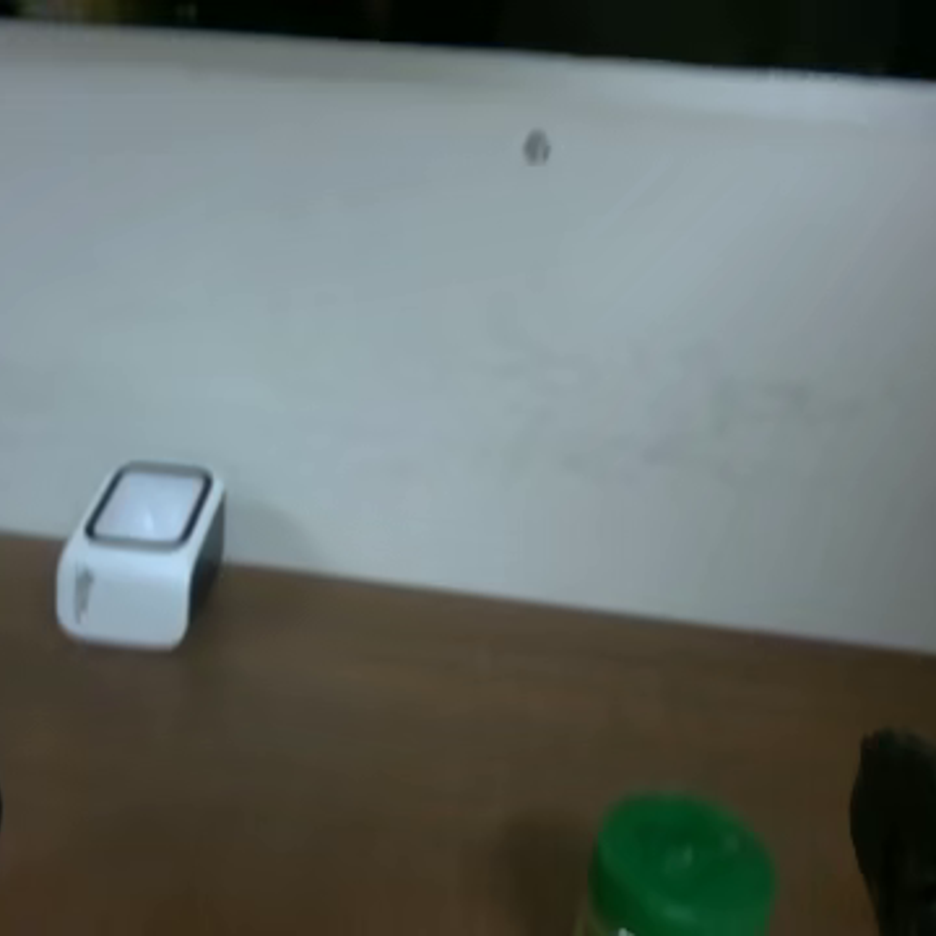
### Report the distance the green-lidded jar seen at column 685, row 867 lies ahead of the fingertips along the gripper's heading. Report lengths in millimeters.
Approx. 148 mm

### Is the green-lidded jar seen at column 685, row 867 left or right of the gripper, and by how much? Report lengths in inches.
3.9 in right

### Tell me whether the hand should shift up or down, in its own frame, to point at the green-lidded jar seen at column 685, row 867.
Down

